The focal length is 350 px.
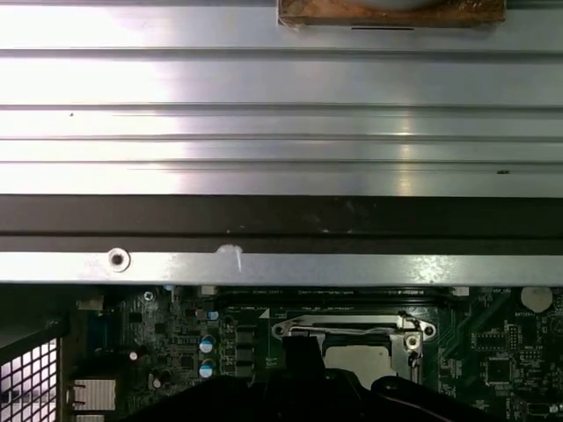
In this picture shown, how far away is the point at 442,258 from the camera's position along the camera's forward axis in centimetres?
7.1

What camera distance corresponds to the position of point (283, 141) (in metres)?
0.252

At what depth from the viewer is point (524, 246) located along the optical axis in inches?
2.80

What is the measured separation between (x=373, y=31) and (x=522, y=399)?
0.866 feet

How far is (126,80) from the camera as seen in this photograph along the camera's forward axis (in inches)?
9.67

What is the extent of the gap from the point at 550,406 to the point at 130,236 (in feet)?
0.902

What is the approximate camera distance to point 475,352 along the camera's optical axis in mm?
219

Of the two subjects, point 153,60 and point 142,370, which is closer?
point 142,370

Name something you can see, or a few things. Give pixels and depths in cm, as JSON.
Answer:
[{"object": "cpu", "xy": [356, 356], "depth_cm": 21.0}]

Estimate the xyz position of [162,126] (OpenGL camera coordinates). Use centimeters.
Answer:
(-8.4, 6.3, -24.8)

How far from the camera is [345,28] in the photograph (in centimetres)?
24.7

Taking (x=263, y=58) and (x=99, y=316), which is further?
(x=263, y=58)

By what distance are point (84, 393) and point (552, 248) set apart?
8.65 inches

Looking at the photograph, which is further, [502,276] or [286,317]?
[286,317]

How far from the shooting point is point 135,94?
0.806 feet

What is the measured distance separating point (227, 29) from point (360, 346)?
0.231 meters

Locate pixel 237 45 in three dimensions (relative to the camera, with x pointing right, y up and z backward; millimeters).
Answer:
(-30, 120, -246)

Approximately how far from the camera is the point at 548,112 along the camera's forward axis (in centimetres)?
25.3
